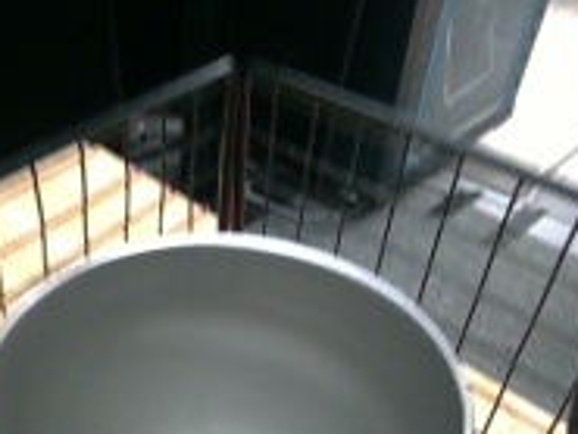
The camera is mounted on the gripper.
If you measured straight from point 179,7 to point 73,307 with a ruler, what would you get? A rough figure will do.
~50 inches.
Range to point 357,291? A rough figure will do.
~6 inches.
Give me the depth of point 73,307. A rough figure will do.
~5 inches.
Point 179,7 — depth? A rough figure will do.
~52 inches.
Find the distance between point 117,310 and the camera. A rough figure will do.
~6 inches.
How far is point 264,316 from where the picture was taken? A rough figure will do.
~6 inches.
For this image, determine the depth of point 179,23. A rough figure will do.
~53 inches.
